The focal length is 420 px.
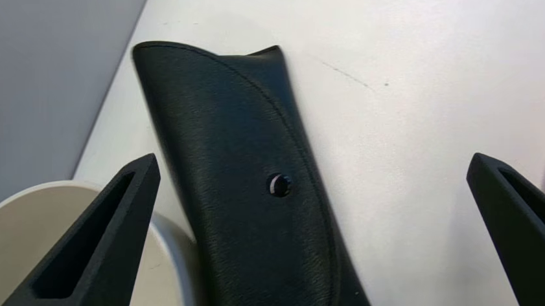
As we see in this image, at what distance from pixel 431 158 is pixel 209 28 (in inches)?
5.72

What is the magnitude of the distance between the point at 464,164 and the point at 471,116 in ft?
0.078

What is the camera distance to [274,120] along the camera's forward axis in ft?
0.587

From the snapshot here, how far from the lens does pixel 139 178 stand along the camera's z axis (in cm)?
10.8

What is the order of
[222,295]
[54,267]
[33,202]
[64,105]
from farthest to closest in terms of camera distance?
[64,105]
[33,202]
[222,295]
[54,267]

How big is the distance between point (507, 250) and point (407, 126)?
4.18 inches

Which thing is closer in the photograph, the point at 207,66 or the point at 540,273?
the point at 540,273

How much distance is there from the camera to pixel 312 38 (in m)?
0.229

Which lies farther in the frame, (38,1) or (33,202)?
(38,1)

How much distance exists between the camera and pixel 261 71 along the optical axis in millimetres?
208

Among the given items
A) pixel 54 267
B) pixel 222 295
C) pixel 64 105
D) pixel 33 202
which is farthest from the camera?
pixel 64 105

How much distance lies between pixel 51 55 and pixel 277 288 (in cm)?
16.2

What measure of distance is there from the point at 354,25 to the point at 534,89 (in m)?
0.092

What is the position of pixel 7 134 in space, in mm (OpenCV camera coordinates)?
(-126, -8, 203)

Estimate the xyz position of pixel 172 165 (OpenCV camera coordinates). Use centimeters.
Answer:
(-4.3, 0.6, 18.1)

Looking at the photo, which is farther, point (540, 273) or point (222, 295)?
point (222, 295)

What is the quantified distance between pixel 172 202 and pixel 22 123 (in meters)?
0.081

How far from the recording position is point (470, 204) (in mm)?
180

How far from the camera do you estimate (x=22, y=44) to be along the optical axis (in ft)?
0.660

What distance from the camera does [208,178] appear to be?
0.172 meters

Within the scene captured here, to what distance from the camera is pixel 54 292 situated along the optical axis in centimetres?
7.8

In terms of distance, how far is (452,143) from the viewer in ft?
0.625

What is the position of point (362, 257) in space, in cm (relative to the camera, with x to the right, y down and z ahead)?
(4.1, 4.8, 18.6)
